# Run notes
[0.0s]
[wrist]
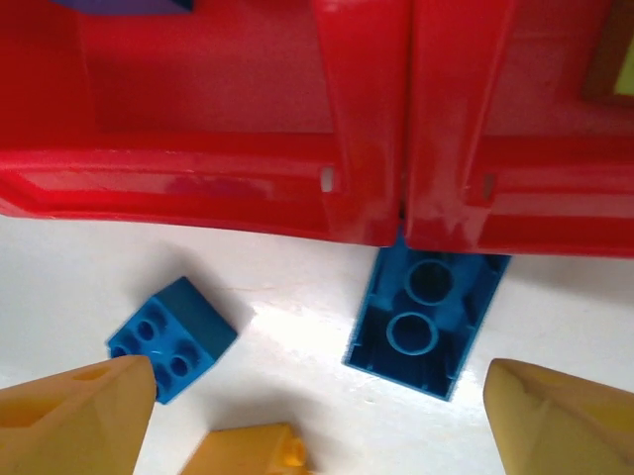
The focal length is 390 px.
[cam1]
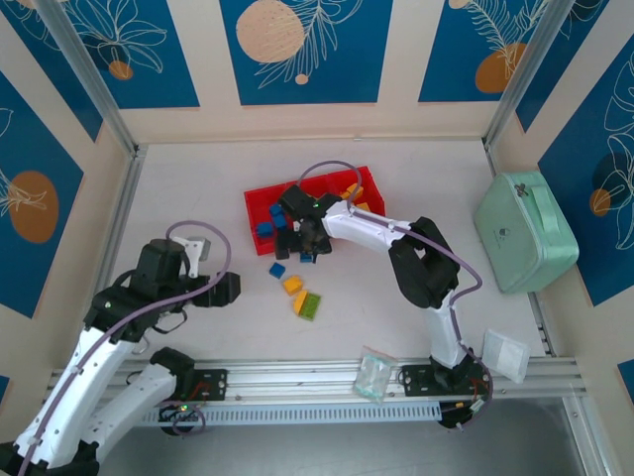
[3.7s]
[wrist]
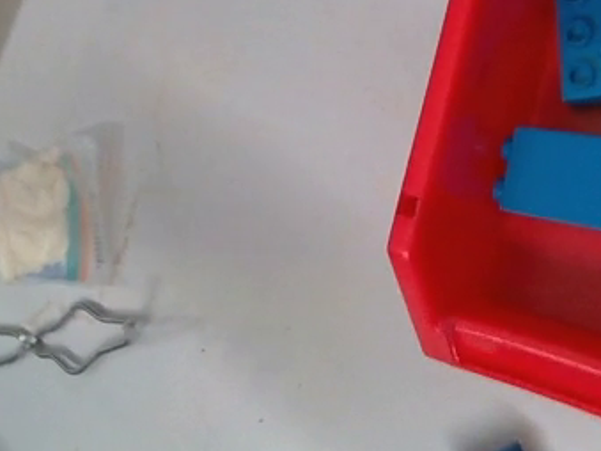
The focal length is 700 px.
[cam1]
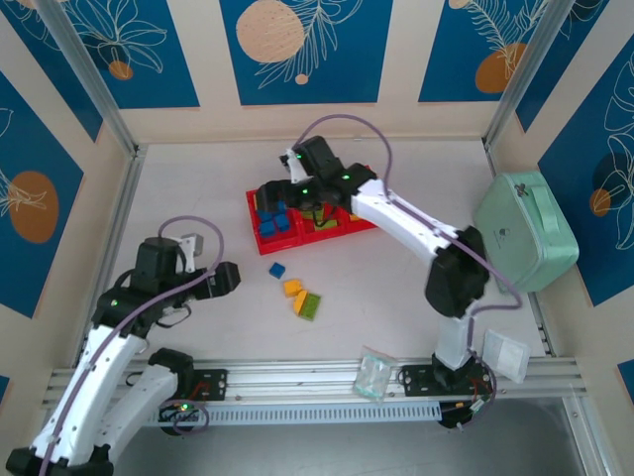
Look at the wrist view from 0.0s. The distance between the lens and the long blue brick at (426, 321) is 105 millimetres.
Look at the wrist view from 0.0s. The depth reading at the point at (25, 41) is 108 millimetres.
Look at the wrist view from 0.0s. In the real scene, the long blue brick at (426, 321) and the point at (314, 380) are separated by 59 millimetres, point to point.
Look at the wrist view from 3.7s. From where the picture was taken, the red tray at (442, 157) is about 231 millimetres away.
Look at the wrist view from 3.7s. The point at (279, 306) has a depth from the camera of 354 millimetres.
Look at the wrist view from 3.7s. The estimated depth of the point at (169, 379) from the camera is 393 millimetres.
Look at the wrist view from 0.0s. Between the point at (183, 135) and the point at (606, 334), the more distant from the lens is the point at (606, 334).
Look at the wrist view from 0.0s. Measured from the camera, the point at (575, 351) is 120 millimetres away.
